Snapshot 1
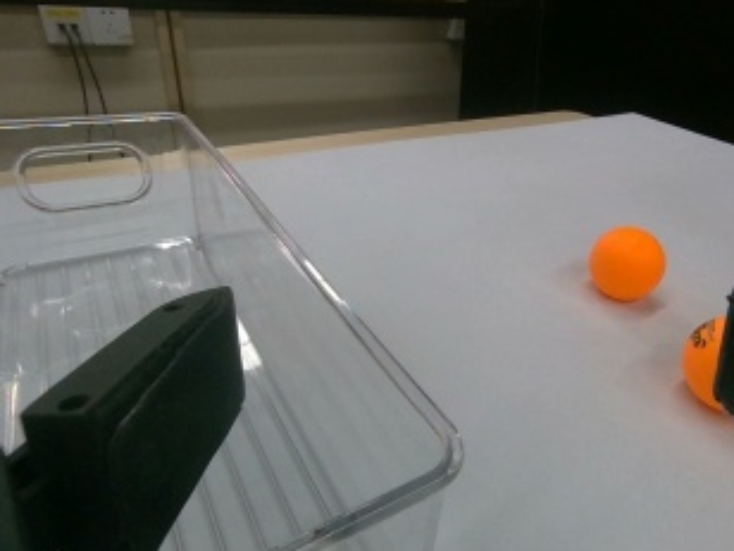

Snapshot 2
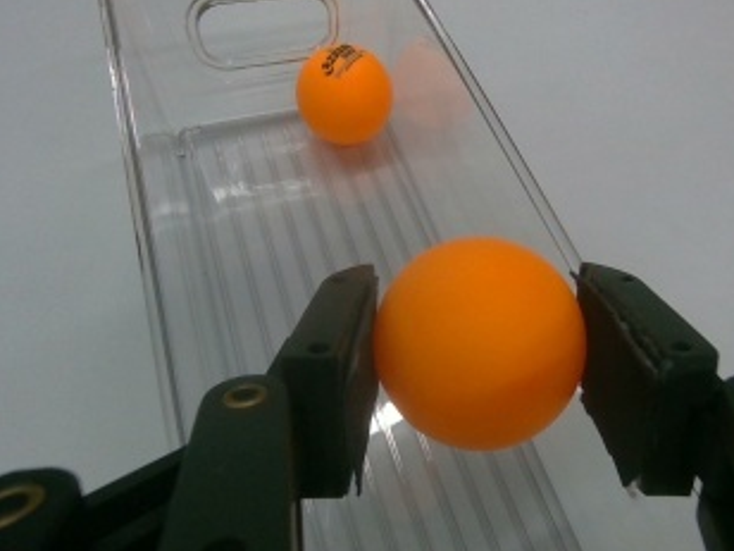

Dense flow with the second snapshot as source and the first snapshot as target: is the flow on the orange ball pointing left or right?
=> right
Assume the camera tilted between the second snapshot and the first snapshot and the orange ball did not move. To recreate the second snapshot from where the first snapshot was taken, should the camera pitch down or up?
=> down
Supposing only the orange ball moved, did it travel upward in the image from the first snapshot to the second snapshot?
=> yes
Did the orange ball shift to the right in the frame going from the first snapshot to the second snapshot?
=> no
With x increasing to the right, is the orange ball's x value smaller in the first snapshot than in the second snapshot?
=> no
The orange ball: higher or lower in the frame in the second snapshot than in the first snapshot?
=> higher
